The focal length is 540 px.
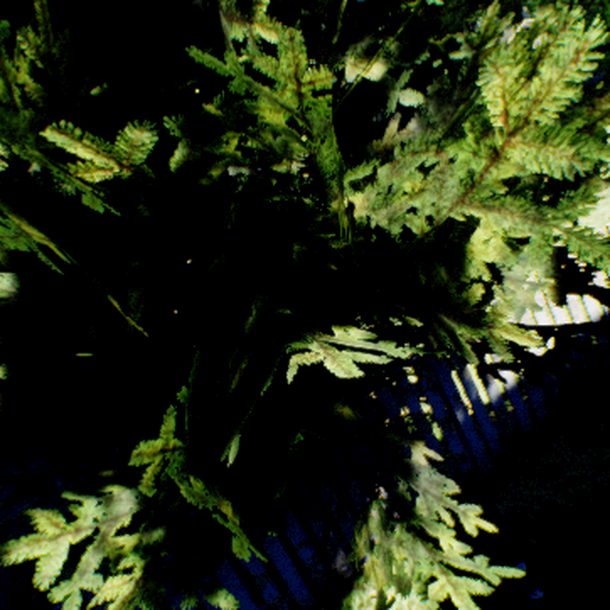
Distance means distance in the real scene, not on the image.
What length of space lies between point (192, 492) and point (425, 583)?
10.0ft

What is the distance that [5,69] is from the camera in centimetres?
219

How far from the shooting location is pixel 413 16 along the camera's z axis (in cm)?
417

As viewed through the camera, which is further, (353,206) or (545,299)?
(545,299)

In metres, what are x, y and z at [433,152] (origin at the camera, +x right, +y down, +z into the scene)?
(0.59, -0.69, 2.51)

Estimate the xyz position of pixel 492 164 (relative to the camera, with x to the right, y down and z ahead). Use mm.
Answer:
(822, -608, 2398)

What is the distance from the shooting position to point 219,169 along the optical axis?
9.91ft

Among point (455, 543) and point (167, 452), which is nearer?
point (167, 452)

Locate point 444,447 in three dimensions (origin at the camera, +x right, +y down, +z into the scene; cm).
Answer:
(160, 164, 611)

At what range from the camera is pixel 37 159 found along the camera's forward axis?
7.55ft

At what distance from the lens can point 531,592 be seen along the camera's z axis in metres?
3.91

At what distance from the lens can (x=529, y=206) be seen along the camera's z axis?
2.32 meters

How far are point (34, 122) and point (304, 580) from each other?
421 centimetres

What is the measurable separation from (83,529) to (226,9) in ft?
10.3

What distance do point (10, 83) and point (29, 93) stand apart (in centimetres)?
21

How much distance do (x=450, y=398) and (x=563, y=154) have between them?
3.54 m

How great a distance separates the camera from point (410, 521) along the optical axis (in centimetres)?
332

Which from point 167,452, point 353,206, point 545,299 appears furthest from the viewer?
point 545,299

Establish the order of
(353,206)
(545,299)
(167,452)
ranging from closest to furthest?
1. (167,452)
2. (353,206)
3. (545,299)

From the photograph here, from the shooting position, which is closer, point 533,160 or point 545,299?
point 533,160

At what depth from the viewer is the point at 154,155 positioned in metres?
3.69

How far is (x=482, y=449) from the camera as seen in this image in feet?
17.9

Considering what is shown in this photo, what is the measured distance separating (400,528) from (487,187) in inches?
82.4
